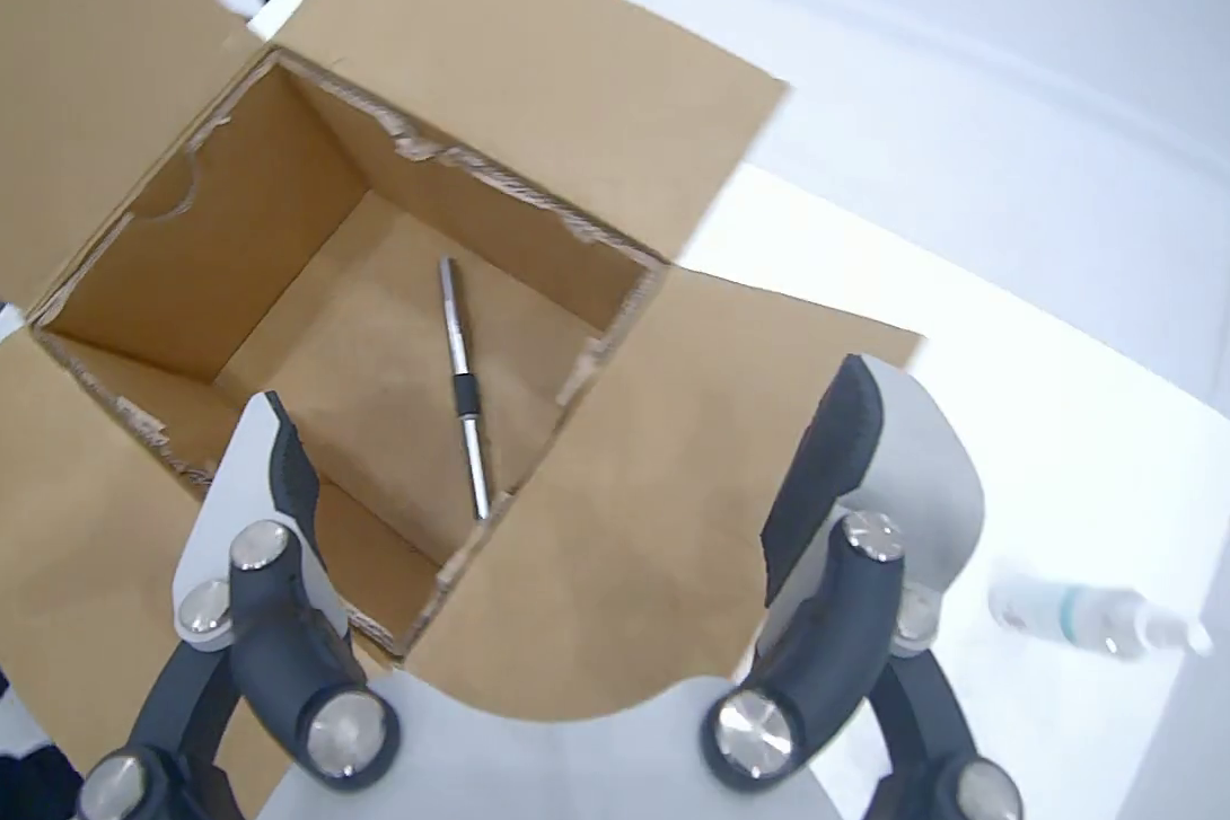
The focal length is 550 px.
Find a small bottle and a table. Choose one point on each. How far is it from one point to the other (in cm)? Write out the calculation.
Small bottle: pixel (1079, 613), depth ~ 29.5 cm
Table: pixel (1055, 421), depth ~ 38.9 cm
Difference in the image plane ~ 11.7 cm
Depth difference = 38.9 - 29.5 = 9.4 cm
Distance = sqrt(difference in the image plane**2 + depth difference**2) = sqrt(11.7**2 + 9.4**2) = 15.0 cm
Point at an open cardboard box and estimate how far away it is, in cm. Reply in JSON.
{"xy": [536, 38], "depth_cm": 31.8}
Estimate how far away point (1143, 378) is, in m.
0.390
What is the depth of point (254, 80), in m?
0.348
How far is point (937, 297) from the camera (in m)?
0.420
